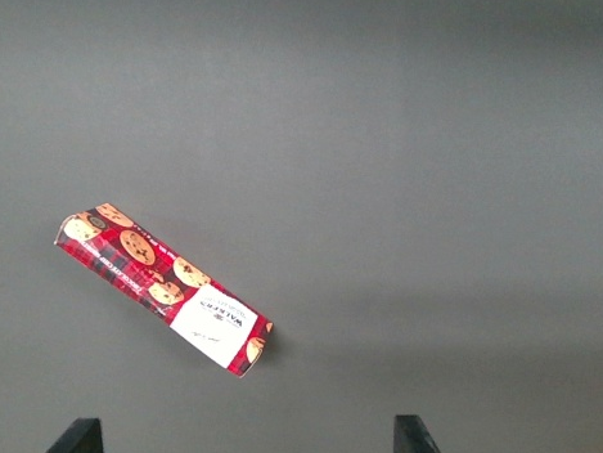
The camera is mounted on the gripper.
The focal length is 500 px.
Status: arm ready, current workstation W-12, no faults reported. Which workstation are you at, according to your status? Workstation W-12
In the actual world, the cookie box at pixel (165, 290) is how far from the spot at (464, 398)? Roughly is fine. roughly 37 centimeters
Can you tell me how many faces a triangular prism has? A triangular prism has five faces.
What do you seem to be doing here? I seem to be getting ready to pick up a box of cookies with my gripper.
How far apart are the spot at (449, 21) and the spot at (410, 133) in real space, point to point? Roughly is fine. roughly 12 centimeters
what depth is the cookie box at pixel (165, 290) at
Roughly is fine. roughly 49 centimeters
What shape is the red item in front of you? A long rectangular box
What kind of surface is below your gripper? It is a plain, flat grey surface with some soft shadows.
